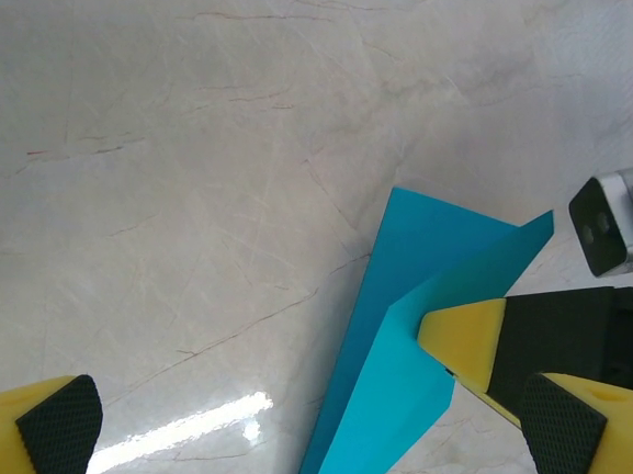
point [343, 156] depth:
20.2 centimetres
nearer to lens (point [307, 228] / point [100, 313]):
Point [100, 313]
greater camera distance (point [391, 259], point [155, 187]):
Point [391, 259]
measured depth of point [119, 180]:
14.3 centimetres
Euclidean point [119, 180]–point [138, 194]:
0.8 centimetres
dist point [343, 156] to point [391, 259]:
5.5 centimetres
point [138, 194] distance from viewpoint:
14.7 centimetres
